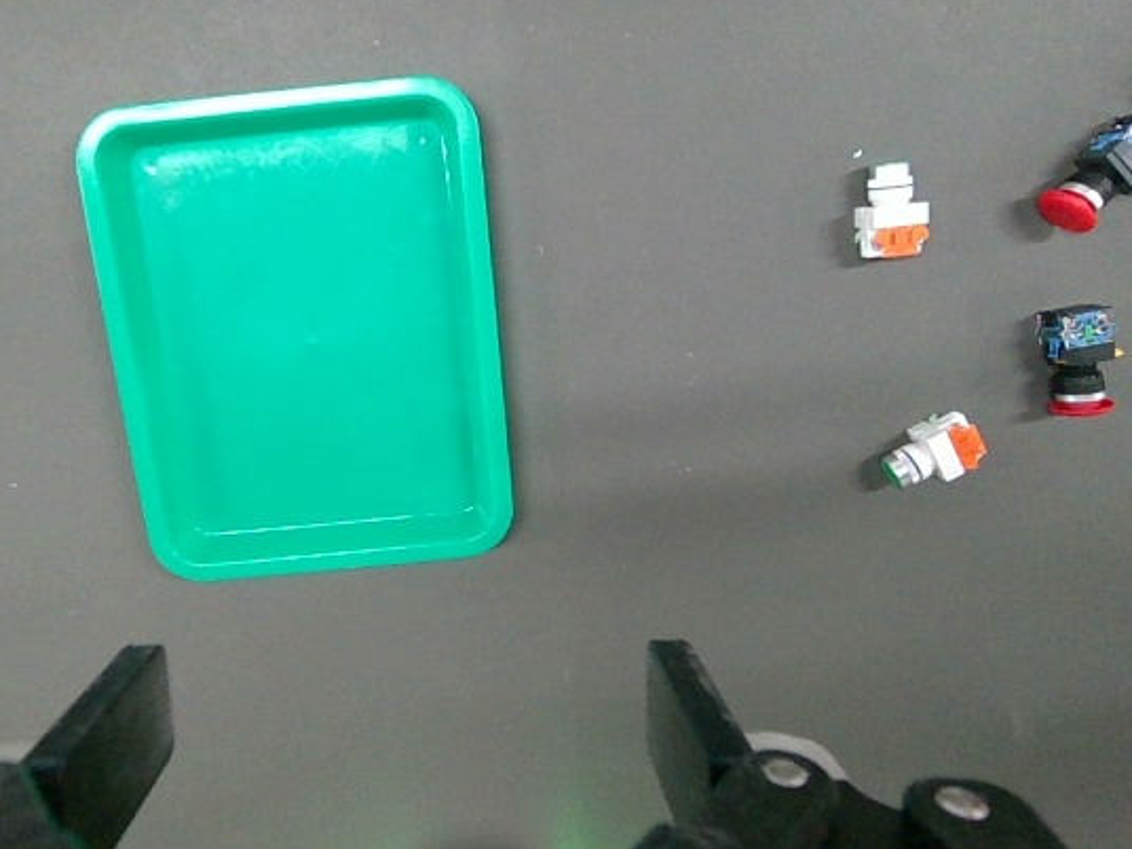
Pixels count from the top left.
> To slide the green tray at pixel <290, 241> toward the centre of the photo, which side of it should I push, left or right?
Left
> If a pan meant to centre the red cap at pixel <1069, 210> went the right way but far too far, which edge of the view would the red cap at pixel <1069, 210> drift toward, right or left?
Left
